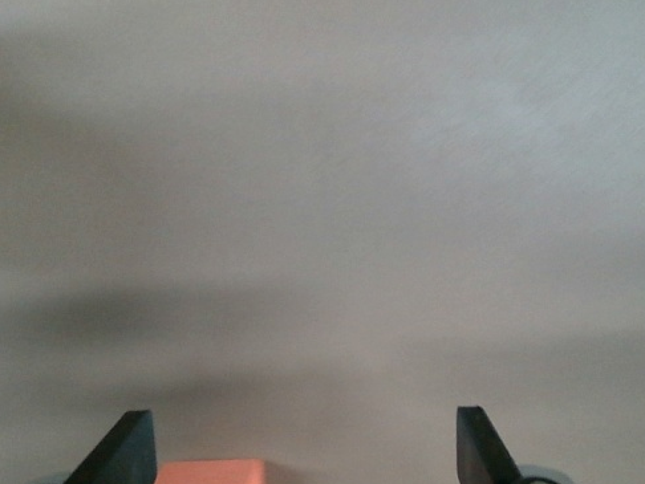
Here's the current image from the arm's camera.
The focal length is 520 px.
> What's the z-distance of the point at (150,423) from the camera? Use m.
0.151
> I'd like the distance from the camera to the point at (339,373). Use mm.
320
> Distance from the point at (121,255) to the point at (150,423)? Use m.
0.193
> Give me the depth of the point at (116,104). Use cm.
31.6
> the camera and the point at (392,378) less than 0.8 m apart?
Yep.
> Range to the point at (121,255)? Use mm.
323
